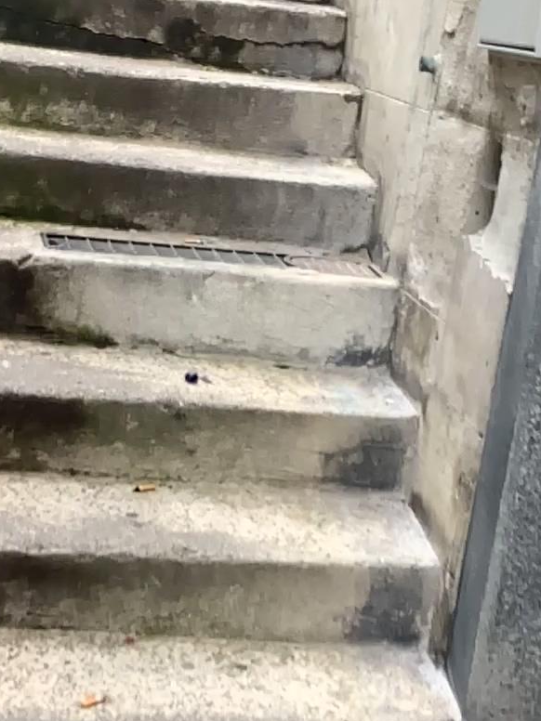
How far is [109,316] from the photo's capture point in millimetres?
2783

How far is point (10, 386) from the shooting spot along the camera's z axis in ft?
8.42

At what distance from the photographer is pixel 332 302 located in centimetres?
291

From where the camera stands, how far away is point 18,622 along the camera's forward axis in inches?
89.4

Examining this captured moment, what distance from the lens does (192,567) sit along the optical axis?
2.40 meters

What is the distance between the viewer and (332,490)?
2.61 m

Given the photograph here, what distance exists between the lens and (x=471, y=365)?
105 inches

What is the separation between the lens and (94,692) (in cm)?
214
